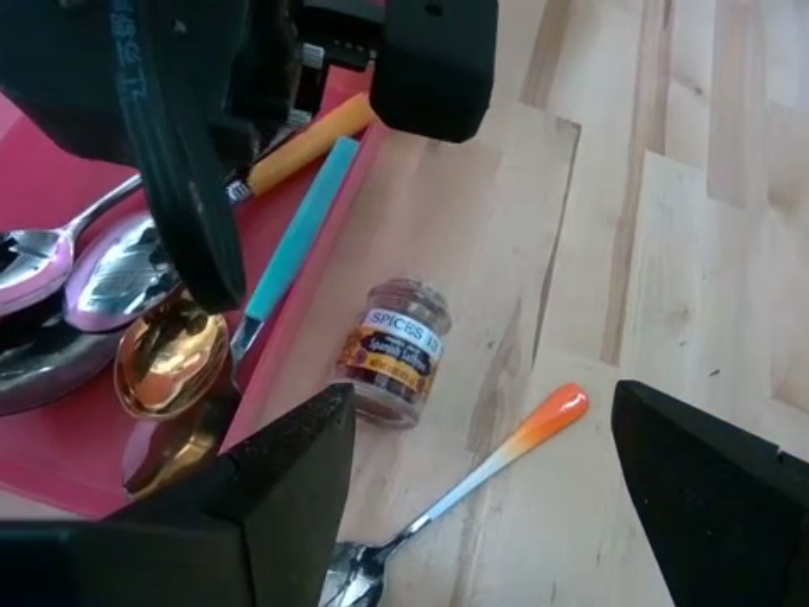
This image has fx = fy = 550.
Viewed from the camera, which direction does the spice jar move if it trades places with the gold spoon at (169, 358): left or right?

Left

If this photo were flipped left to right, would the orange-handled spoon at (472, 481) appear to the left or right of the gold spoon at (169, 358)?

Left

